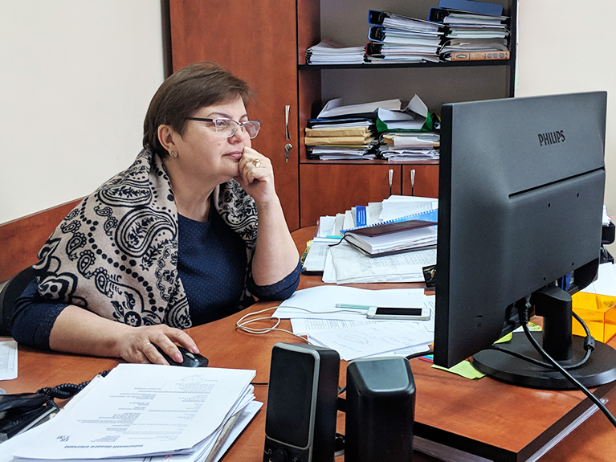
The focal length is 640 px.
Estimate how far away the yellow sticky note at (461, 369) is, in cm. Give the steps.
Edges: (433, 364), (479, 378)
Actual size across the line of sight: about 8.2 cm
Size in the image = sqrt((479 - 433)^2 + (378 - 364)^2) = 48 px
Depth = focal length * actual size / size in the image = 640 * 8.2 / 48 = 109.3 cm
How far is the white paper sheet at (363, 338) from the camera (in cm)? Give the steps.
Edges: (311, 342), (423, 323)
Actual size across the line of sight: about 22.7 cm
Size in the image = sqrt((423 - 311)^2 + (342 - 323)^2) = 114 px
Depth = focal length * actual size / size in the image = 640 * 22.7 / 114 = 127.4 cm
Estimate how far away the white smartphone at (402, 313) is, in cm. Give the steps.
Edges: (366, 313), (430, 314)
Actual size across the line of sight: about 14.1 cm
Size in the image = sqrt((430 - 366)^2 + (314 - 313)^2) = 64 px
Depth = focal length * actual size / size in the image = 640 * 14.1 / 64 = 141.0 cm
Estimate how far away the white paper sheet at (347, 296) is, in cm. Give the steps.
Edges: (282, 302), (424, 301)
Actual size across the line of sight: about 33.7 cm
Size in the image = sqrt((424 - 282)^2 + (302 - 301)^2) = 142 px
Depth = focal length * actual size / size in the image = 640 * 33.7 / 142 = 151.9 cm
